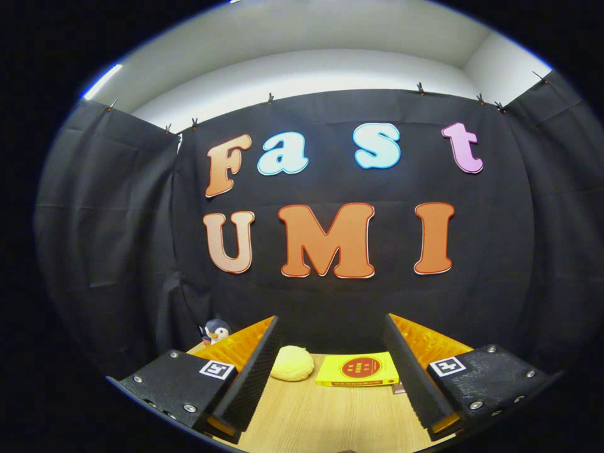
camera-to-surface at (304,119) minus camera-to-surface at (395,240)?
~18.1 cm
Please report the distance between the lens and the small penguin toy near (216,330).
~63.5 cm
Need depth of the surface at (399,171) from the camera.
~73.1 cm
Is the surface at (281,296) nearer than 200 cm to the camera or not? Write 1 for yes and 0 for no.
1
